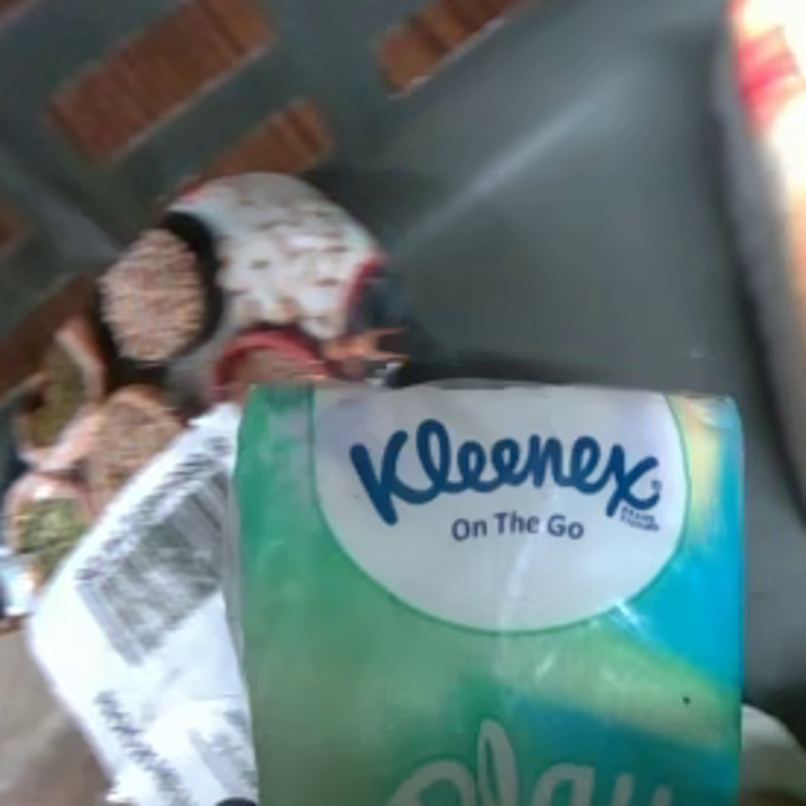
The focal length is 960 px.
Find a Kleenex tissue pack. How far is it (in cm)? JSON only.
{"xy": [493, 529], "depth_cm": 7.7}
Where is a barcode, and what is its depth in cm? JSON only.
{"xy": [148, 578], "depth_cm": 11.2}
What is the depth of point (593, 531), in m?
0.077
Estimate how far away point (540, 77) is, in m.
0.135
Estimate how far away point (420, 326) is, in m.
0.140
